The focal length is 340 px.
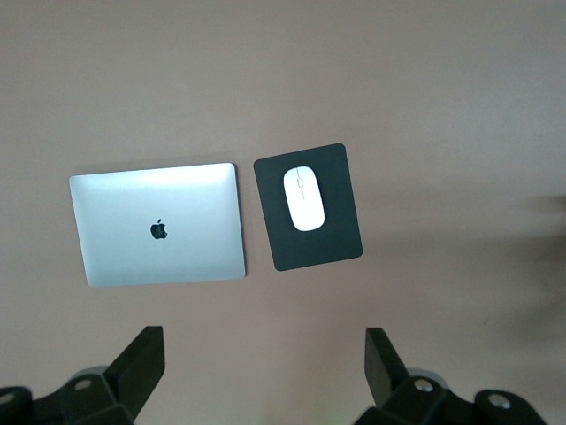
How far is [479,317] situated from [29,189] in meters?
0.876

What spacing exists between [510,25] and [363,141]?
0.301 m

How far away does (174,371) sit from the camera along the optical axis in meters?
0.681

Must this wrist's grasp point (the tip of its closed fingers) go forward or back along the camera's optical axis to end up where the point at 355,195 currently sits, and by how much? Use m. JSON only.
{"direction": "forward", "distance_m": 0.449}

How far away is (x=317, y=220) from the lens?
0.603 metres

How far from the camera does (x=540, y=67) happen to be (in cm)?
57.0

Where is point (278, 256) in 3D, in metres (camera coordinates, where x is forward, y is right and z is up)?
(0.635, -0.014, -0.074)

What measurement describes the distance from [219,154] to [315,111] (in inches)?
7.24

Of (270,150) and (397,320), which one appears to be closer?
(270,150)

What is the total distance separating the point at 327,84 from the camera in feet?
1.919

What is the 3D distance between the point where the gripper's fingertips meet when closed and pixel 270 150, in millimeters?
476

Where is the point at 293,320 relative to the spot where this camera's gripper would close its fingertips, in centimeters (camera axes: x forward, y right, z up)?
(49.1, 2.4, -13.8)

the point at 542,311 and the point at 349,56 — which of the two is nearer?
the point at 349,56

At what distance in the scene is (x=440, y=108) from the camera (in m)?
0.585

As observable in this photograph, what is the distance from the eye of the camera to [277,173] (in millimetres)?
610

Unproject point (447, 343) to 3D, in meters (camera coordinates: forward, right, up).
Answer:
(0.653, 0.311, -0.243)

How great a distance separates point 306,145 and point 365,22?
0.224 meters

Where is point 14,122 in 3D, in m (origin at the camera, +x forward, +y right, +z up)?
(0.612, -0.489, 0.169)

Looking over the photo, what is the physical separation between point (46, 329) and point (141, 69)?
537mm

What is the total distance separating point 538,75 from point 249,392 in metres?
0.779

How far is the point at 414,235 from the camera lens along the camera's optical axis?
0.622 meters

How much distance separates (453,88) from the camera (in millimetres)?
579

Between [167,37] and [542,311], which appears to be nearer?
[167,37]

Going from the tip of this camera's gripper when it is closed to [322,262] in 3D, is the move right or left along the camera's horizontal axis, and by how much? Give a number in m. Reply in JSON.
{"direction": "right", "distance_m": 0.078}

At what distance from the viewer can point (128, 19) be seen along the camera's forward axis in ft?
1.898
